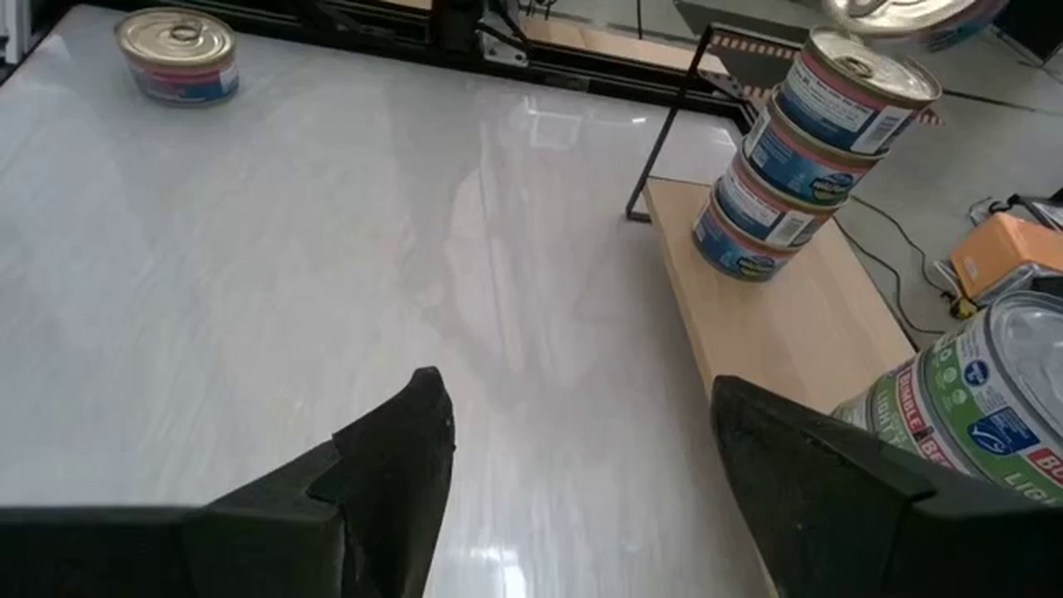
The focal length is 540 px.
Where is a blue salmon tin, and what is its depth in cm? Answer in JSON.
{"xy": [814, 171], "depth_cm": 34.9}
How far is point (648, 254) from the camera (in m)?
0.495
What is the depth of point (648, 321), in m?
0.444
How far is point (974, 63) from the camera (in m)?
4.278
